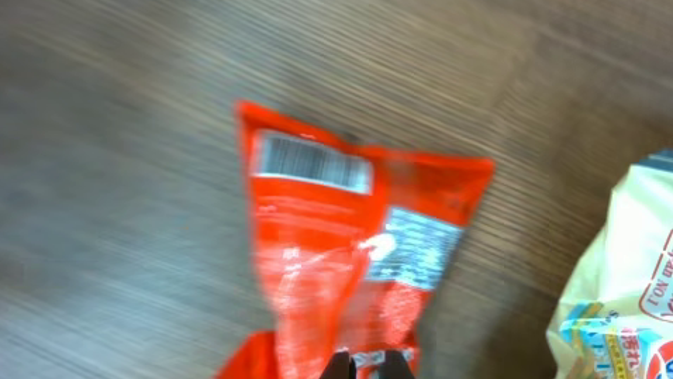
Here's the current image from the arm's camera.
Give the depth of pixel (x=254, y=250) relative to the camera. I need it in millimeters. Roughly 227 mm from the viewpoint.
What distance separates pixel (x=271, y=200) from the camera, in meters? I'd estimate 0.198 m.
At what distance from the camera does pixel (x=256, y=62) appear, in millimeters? It's about 206 mm away.
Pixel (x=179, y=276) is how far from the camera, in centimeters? It's 23.5 cm away.
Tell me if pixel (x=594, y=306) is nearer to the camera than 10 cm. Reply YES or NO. NO.
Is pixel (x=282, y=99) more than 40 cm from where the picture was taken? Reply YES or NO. NO.
